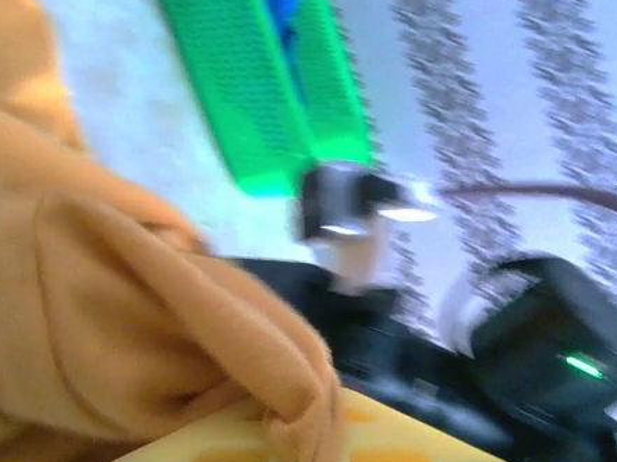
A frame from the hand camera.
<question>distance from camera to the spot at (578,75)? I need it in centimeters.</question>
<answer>61.5 centimeters</answer>
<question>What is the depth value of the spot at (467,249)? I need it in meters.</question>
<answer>0.691 meters</answer>
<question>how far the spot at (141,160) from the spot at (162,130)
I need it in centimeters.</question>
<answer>4.7 centimeters</answer>
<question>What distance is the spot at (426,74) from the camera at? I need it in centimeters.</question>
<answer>66.8 centimeters</answer>
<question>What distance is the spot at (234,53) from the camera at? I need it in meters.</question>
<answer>0.461 meters</answer>
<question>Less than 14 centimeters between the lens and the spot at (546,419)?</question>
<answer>no</answer>
